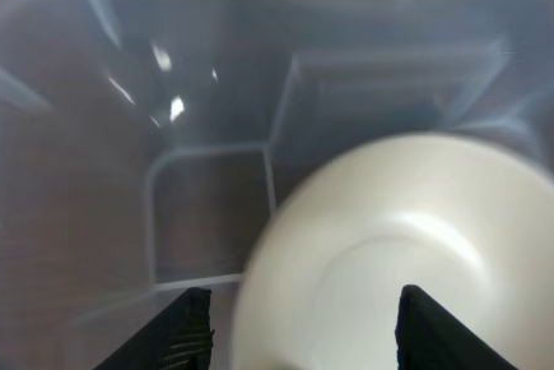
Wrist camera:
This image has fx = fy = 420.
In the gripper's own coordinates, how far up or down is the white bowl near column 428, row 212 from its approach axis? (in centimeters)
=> down: 4.1 cm
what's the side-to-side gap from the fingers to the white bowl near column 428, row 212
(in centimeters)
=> right: 6.7 cm
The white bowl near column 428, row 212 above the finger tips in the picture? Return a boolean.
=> true
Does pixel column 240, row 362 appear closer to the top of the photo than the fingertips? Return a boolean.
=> false
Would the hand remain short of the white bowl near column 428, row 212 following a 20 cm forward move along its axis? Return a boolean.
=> false
